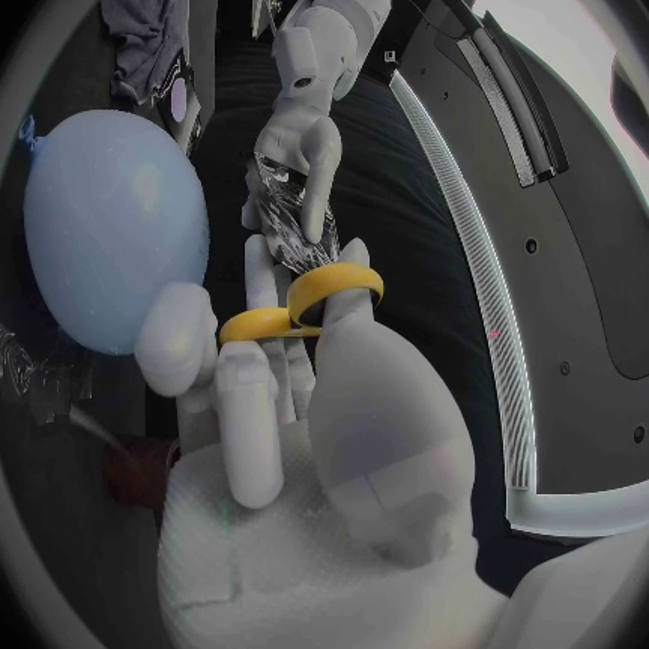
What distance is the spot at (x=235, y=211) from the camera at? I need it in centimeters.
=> 75
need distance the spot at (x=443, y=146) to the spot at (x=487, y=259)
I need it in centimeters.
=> 92
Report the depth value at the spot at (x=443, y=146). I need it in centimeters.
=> 133
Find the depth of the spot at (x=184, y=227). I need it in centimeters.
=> 13
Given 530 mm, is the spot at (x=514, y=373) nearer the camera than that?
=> Nope.
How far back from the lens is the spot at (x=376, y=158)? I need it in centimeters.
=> 120
